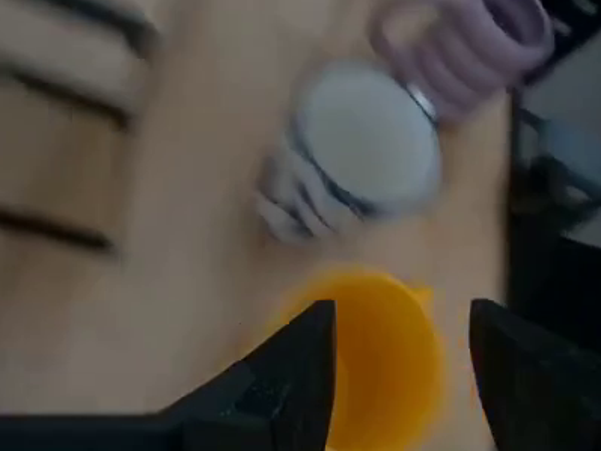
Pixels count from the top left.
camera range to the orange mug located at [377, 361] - 26cm
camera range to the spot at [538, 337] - 8cm
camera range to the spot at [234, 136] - 35cm
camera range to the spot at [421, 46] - 40cm
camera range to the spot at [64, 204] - 30cm
